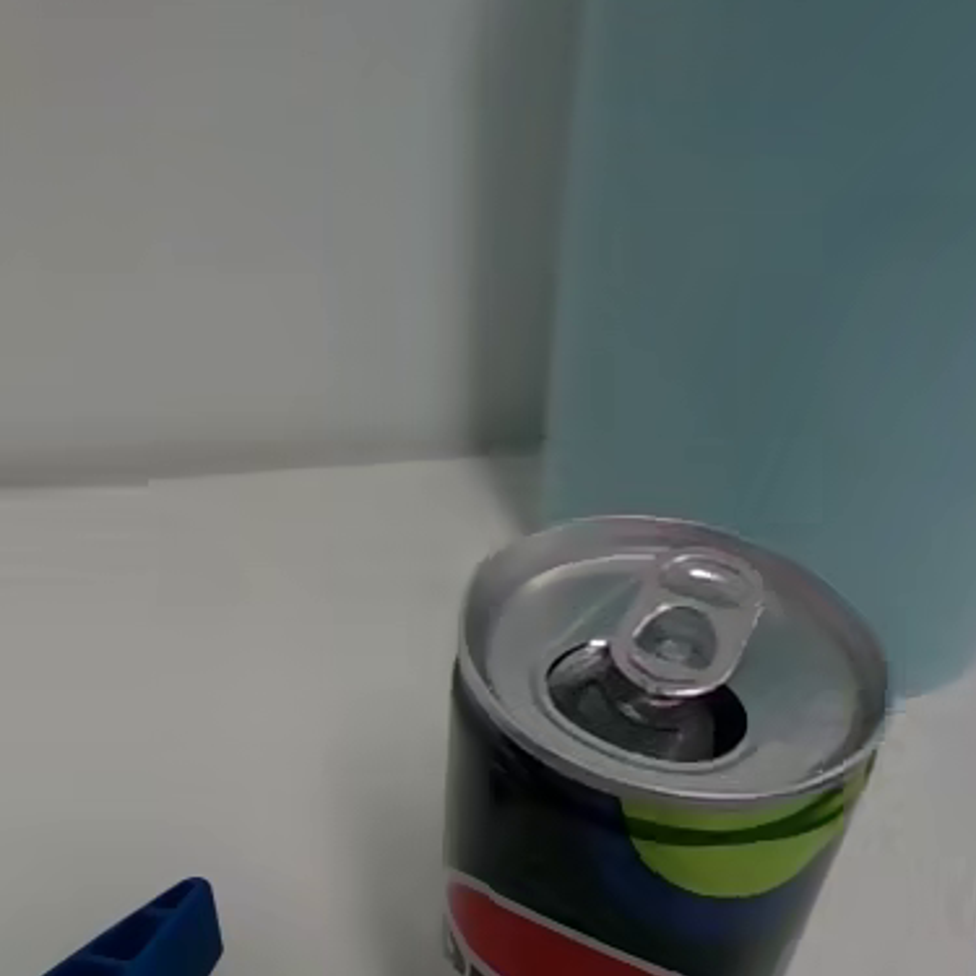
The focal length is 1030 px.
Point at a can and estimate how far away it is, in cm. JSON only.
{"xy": [646, 782], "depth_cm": 10.3}
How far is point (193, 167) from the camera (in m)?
0.278
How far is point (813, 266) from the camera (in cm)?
21.1
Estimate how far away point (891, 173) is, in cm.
19.7
